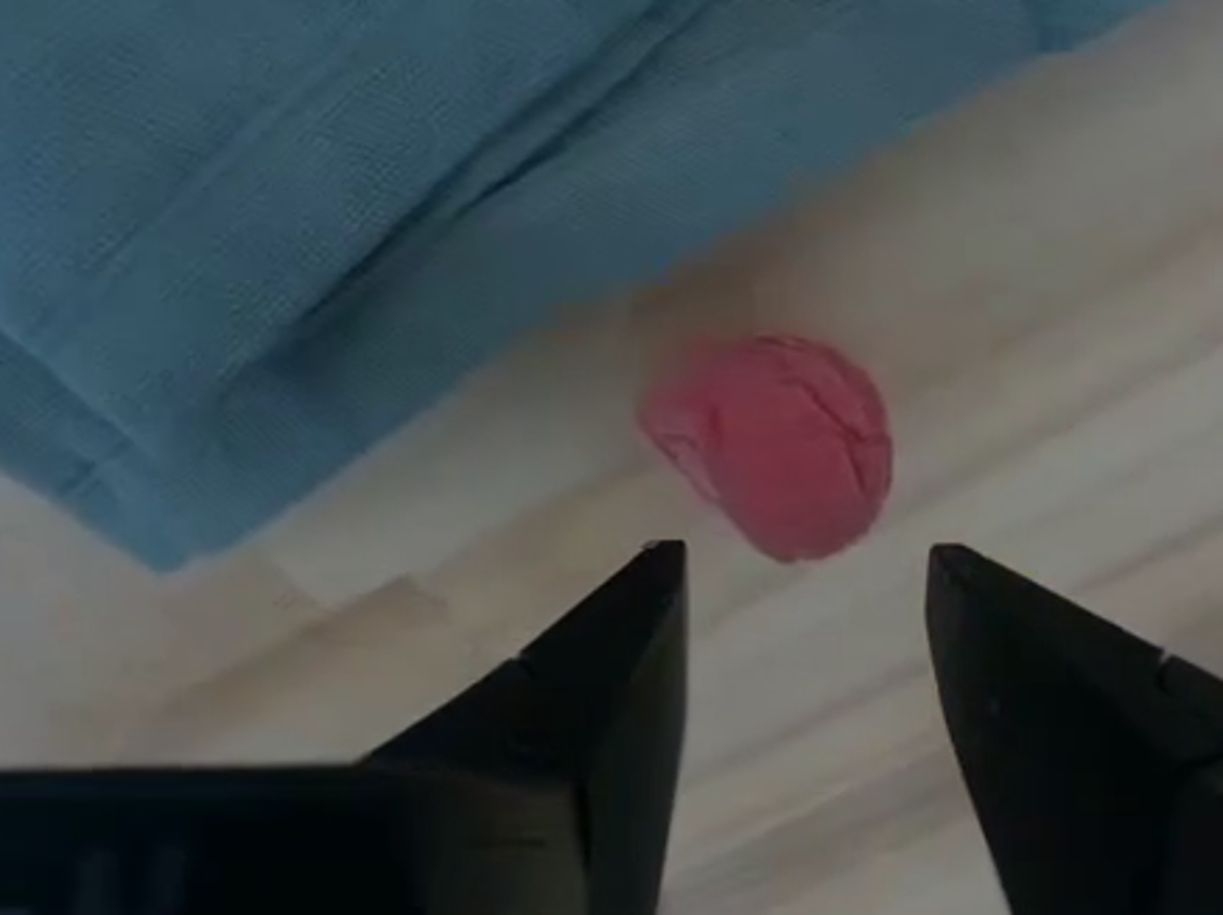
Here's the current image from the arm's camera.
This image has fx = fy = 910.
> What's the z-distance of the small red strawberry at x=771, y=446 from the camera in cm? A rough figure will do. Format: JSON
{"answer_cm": 10}
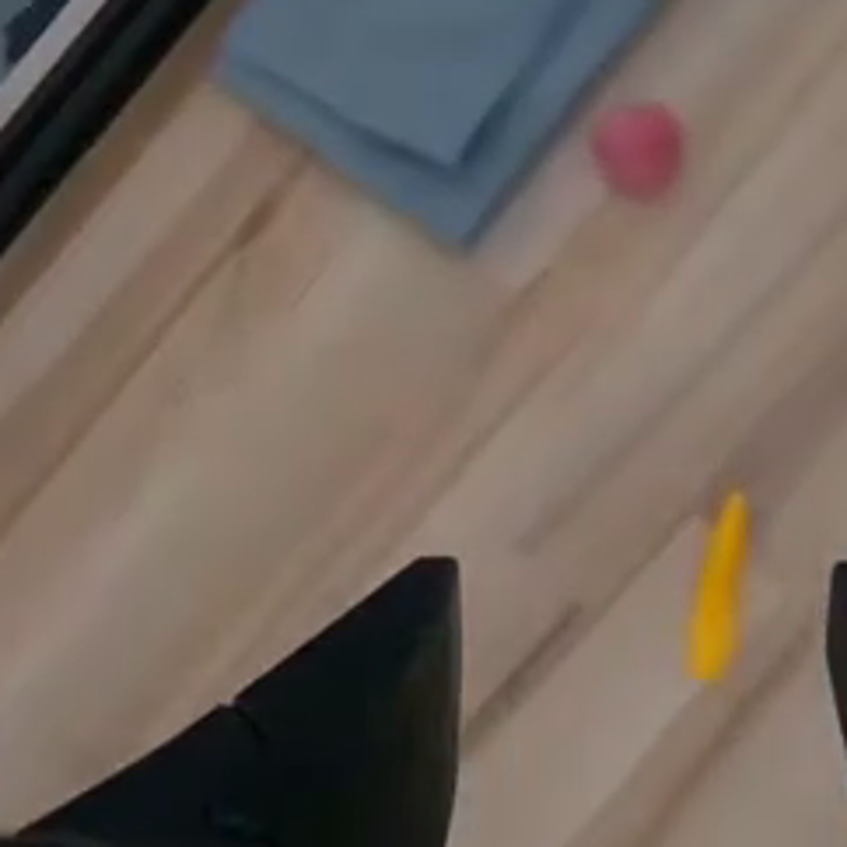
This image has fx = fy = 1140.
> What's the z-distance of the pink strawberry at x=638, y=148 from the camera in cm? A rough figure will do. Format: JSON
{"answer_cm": 38}
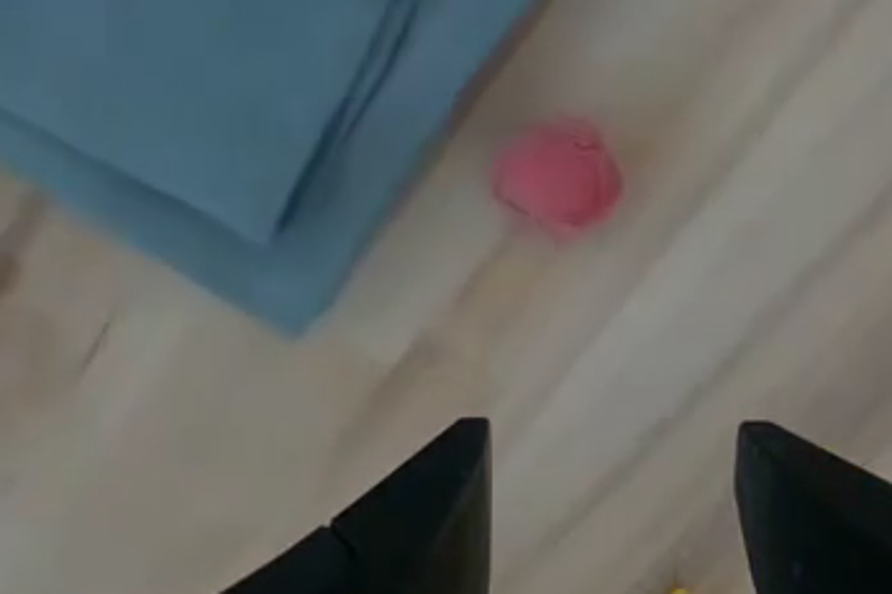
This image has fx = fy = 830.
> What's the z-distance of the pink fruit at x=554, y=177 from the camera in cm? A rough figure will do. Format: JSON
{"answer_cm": 18}
